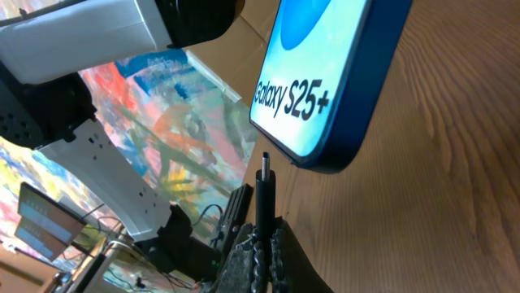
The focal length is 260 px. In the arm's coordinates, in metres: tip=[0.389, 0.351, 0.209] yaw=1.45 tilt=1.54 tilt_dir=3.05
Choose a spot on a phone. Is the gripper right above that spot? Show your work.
Phone: at (335, 36)
Going straight down, the gripper lands: below the picture
Offset right in the picture ≈ 0.058 m
Offset up in the picture ≈ -0.015 m (as if seen from straight overhead; perspective puts the point's pixel above the landing spot)
Picture right, in the arm's axes = (cos(yaw), sin(yaw)) = (cos(1.45), sin(1.45)) = (0.121, 0.993)
Picture up, in the arm's axes = (-sin(yaw), cos(yaw)) = (-0.993, 0.121)
Move = offset right * picture right + offset up * picture up = 0.058 * (0.121, 0.993) + (-0.015) * (-0.993, 0.121) = (0.022, 0.056) m
Goal = tip + move = (0.389, 0.351) + (0.022, 0.056) = (0.411, 0.407) m
Distance to move = sqrt(0.022^2 + 0.056^2) = 0.060 m
Lined up (within 0.02 m)? 0.060 >= 0.02, so no
